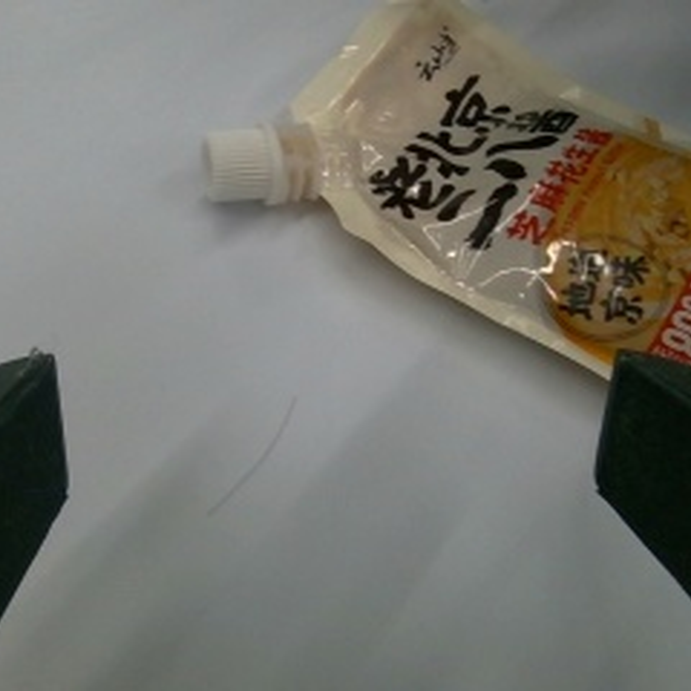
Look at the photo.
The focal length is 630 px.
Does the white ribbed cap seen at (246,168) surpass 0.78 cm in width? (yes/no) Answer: Yes.
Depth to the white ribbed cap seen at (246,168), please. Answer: I'd estimate 15.3 cm.
